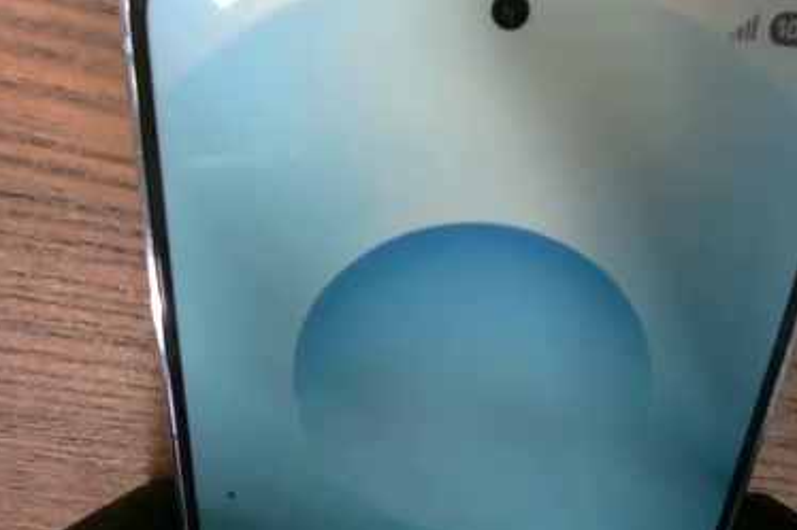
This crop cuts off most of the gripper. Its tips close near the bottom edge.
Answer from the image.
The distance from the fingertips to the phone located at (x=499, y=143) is 5 centimeters.
